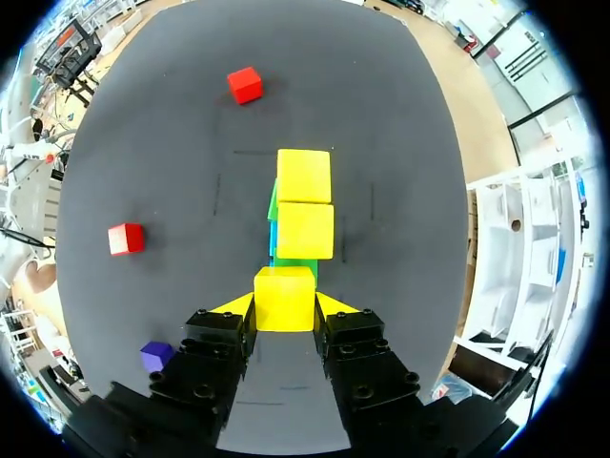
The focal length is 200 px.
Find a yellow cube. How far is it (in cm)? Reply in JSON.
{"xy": [303, 169], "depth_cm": 11.0}
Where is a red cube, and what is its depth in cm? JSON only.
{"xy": [244, 81], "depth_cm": 17.6}
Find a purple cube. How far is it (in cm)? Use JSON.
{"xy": [157, 353], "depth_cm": 14.8}
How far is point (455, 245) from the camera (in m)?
0.212
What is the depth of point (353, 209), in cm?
20.3
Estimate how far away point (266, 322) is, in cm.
9.5
